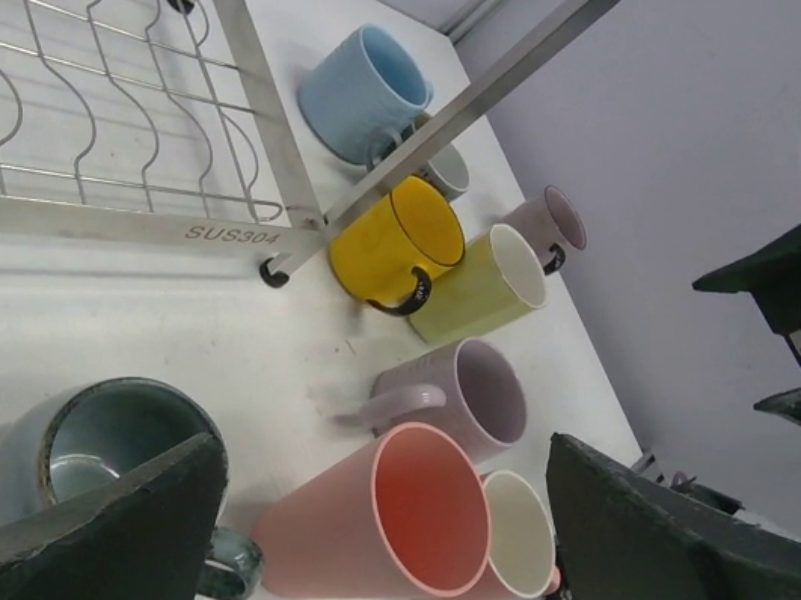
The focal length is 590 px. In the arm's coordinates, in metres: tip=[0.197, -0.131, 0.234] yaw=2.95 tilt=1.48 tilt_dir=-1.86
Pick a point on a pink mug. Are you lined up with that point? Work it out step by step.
Pink mug: at (426, 543)
Spot straight below the gripper: (78, 578)
Gap right in the picture ≈ 0.154 m
Gap up in the picture ≈ 0.030 m
Picture right, in the arm's axes = (cos(yaw), sin(yaw)) = (cos(2.95), sin(2.95)) = (-0.982, 0.190)
Picture up, in the arm's axes = (-sin(yaw), cos(yaw)) = (-0.190, -0.982)
Move = gap right × picture right + gap up × picture up = 0.154 × (-0.982, 0.190) + 0.030 × (-0.190, -0.982) = (-0.157, 0.000) m
Target = tip + move = (0.197, -0.131) + (-0.157, 0.000) = (0.040, -0.131) m
Distance to move = √((-0.157)² + 0.000²) = 0.157 m
Lined up (within 0.02 m)? 0.157 ≥ 0.02, so no
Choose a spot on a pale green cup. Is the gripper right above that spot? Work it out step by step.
Pale green cup: at (497, 285)
Spot straight below the gripper: (78, 578)
Gap right in the picture ≈ 0.227 m
Gap up in the picture ≈ 0.252 m
Picture right, in the arm's axes = (cos(yaw), sin(yaw)) = (cos(2.95), sin(2.95)) = (-0.982, 0.190)
Picture up, in the arm's axes = (-sin(yaw), cos(yaw)) = (-0.190, -0.982)
Move = gap right × picture right + gap up × picture up = 0.227 × (-0.982, 0.190) + 0.252 × (-0.190, -0.982) = (-0.271, -0.204) m
Target = tip + move = (0.197, -0.131) + (-0.271, -0.204) = (-0.074, -0.335) m
Distance to move = √((-0.271)² + (-0.204)²) = 0.339 m
Lined up (within 0.02 m)? 0.339 ≥ 0.02, so no
